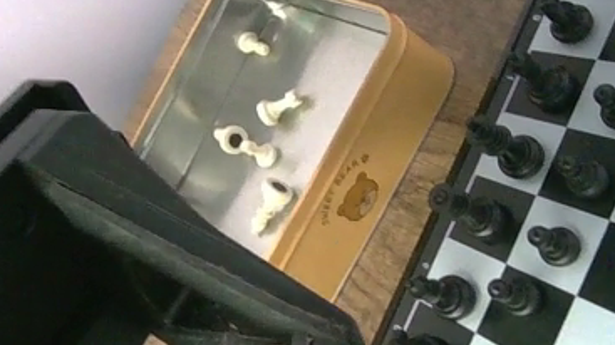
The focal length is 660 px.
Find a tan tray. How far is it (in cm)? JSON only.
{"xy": [371, 82], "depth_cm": 31.7}
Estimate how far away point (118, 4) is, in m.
0.649
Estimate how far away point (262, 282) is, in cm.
12.0
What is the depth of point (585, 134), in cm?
26.8
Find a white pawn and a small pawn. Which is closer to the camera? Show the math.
White pawn: pixel (270, 111), depth ≈ 43.5 cm
Small pawn: pixel (557, 245), depth ≈ 25.4 cm
Depths: 25.4 < 43.5
Closer to the camera: small pawn
